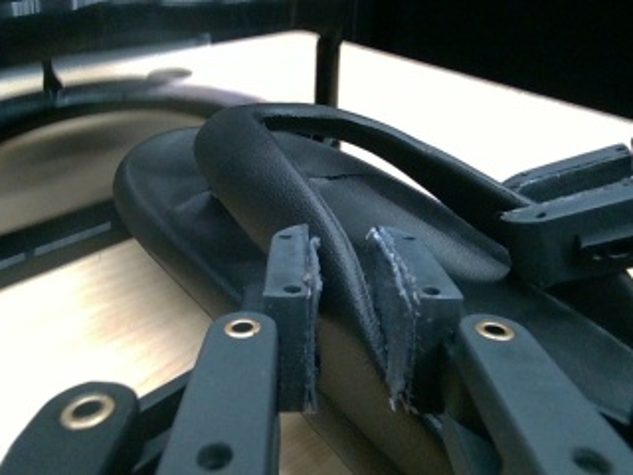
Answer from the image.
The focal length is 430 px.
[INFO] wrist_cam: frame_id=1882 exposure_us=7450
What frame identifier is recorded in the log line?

Frame 1882

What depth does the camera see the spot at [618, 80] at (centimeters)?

Roughly 95.1 centimeters

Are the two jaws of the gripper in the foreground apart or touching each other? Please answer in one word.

Apart

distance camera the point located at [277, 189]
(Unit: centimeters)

Roughly 12.0 centimeters

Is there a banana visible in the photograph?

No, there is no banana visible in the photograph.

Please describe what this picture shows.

Dark gripper jaws with frayed pads are positioned around the edge of a black, leather-like item on a light wooden surface, with another dark gripper visible at the right.

